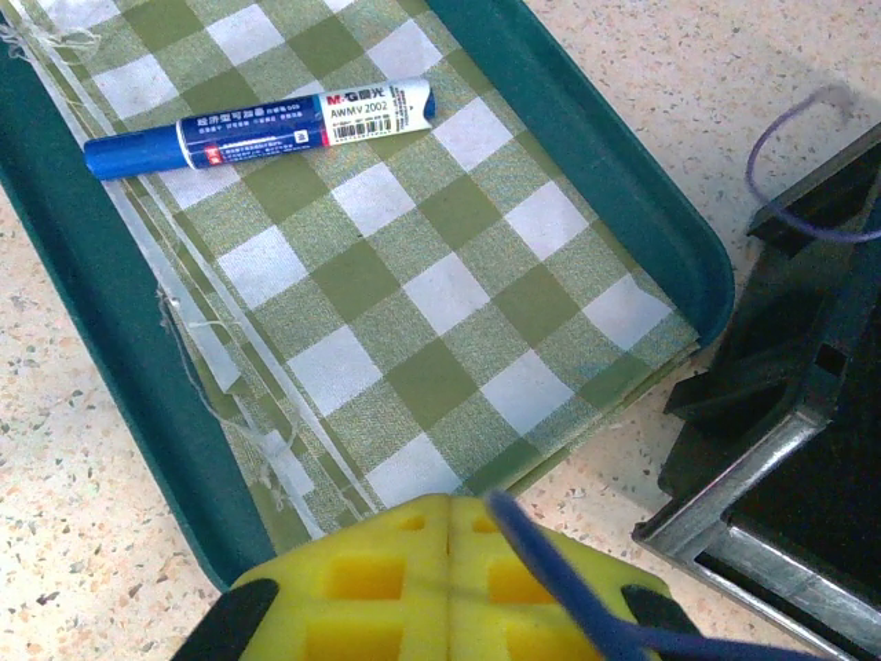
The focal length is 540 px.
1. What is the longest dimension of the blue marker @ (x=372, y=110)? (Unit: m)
Around 0.127 m.
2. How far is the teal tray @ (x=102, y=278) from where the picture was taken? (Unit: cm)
Around 18.8 cm.
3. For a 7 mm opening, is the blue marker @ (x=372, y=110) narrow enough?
No.
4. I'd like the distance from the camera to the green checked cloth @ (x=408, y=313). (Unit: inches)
Around 7.8 in.
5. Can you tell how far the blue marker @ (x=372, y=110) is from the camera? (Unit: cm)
Around 20.2 cm.
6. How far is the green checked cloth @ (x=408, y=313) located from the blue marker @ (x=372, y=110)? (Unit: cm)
Around 7.8 cm.
